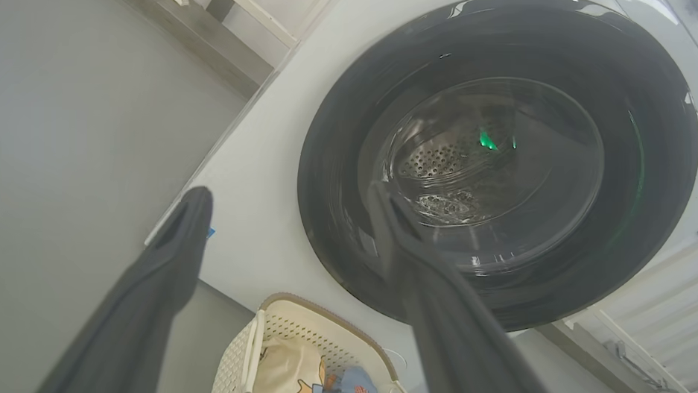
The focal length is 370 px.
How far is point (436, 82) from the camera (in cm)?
43.9
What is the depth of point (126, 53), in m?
1.012
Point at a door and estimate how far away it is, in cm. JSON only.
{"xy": [345, 181], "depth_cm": 49.2}
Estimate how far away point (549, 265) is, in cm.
51.9
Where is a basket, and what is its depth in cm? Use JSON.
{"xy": [240, 363], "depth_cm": 49.0}
